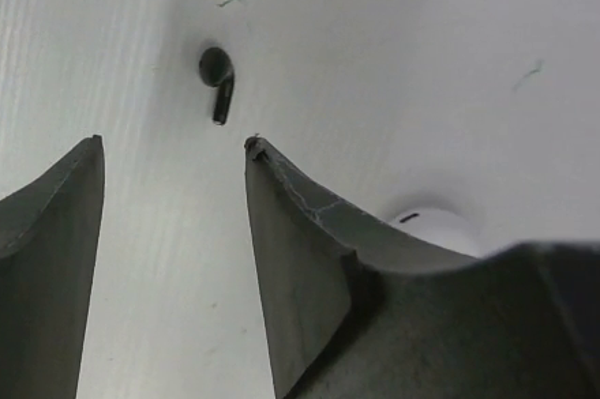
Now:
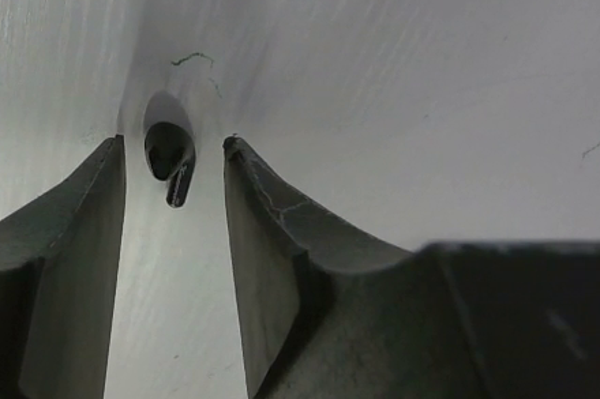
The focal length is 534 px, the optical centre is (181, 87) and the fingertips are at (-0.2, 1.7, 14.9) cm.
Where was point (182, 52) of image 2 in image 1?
out of view
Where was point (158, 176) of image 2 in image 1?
[206, 82]
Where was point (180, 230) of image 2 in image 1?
[224, 151]
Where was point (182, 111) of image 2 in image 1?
[225, 41]
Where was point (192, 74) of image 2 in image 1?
[233, 12]
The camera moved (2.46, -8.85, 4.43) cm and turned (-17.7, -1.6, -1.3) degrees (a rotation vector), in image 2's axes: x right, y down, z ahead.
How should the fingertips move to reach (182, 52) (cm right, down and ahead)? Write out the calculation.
In image 1: out of view, so can't triangulate
Estimated depth ≈ 14.1 cm
Right of the camera = (x − centre x) × depth / focal length = (182 − 181) × 14.1 / 534 = 0.0 cm
Down from the camera = (y − centre y) × depth / focal length = (52 − 87) × 14.1 / 534 = -0.9 cm
From the fingertips = (right, down, depth) − fingertips = (0.0, -0.9, 14.1) − (-0.2, 1.7, 14.9) = (0.2, -2.6, -0.8) cm
If I closed now, would that point be between the fingertips? no
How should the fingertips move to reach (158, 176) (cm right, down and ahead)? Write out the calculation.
In image 1: (206, 82)
Lens distortion: small
Without the rotation = (206, 82) rotated by (17.7, 1.6, 1.3) degrees = (225, -88)
Parallax in y = -88 − 176 = -264 px
Pixels from centre = -88 − 87 = -175 px
Depth = (focal length × move down − pixels from centre × move ahead) / parallax = (534 × (-8.85) − (-175) × 4.43) / (-264) = (-4725.9 − (-775.25)) / (-264) = -3950.65 / (-264) = 15.0 cm
Right of the camera = (x − centre x) × depth / focal length = (158 − 181) × 15.0 / 534 = -0.6 cm
Down from the camera = (y − centre y) × depth / focal length = (176 − 87) × 15.0 / 534 = 2.5 cm
From the fingertips = (right, down, depth) − fingertips = (-0.6, 2.5, 15.0) − (-0.2, 1.7, 14.9) = (-0.4, 0.8, 0.1) cm
If I closed now, would that point be between the fingertips? yes
